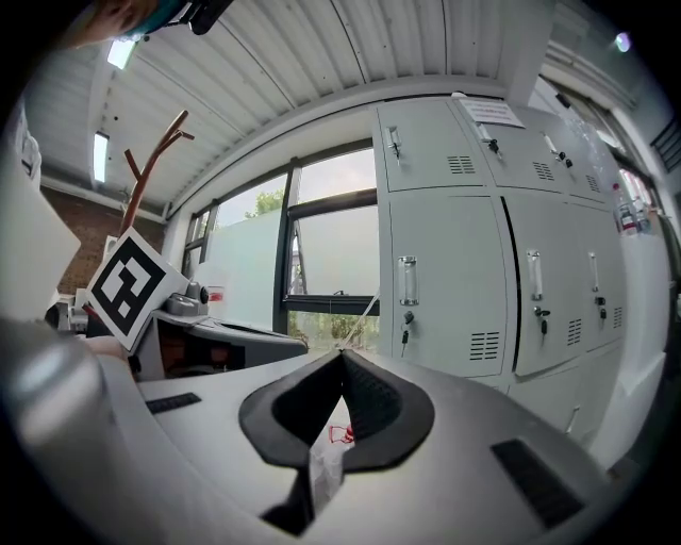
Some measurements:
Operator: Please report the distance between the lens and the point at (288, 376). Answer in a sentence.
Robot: The estimated depth of the point at (288, 376) from the camera is 0.067 m.
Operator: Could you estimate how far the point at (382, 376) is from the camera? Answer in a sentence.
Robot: The camera is separated from the point at (382, 376) by 0.067 m.
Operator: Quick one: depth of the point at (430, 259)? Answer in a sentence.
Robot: The camera sees the point at (430, 259) at a depth of 0.328 m.
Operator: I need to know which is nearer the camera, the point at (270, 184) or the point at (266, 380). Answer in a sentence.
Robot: In the depth comparison of the point at (270, 184) and the point at (266, 380), the closer one is the point at (266, 380).
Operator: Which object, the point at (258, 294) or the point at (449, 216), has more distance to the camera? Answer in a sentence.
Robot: Of the point at (258, 294) and the point at (449, 216), the camera is farther from the point at (258, 294).
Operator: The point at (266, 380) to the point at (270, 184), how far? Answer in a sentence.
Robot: The Euclidean distance from the point at (266, 380) to the point at (270, 184) measures 2.163 m.
